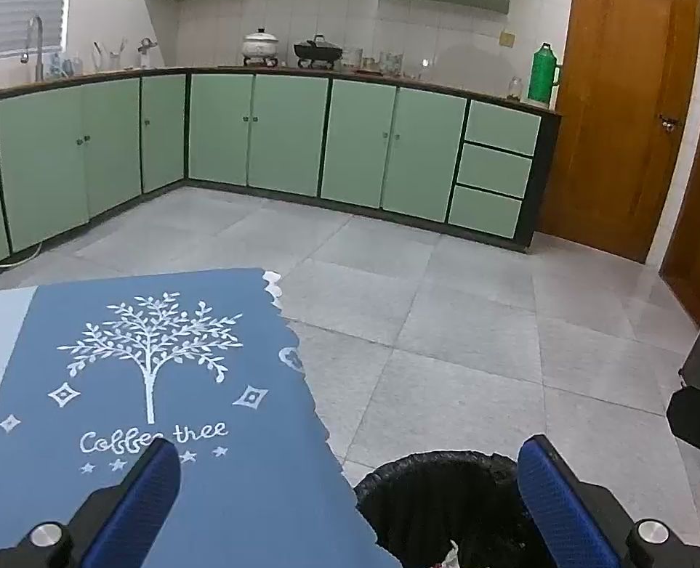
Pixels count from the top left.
### Along the viewing direction, how far away is the wooden door at (618, 112)?
~2.23 m.

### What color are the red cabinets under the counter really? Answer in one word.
Green

### quick q: the green flask at (543, 72) under 1 m from the cam?
No.

### How far would I have to move to get from the green flask at (543, 72) to the wooden door at (618, 112) in a straight line?
~0.74 m.

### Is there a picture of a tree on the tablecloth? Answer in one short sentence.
Yes, a white tree is printed on it.

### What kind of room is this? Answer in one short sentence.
It is a kitchen with a tiled floor.

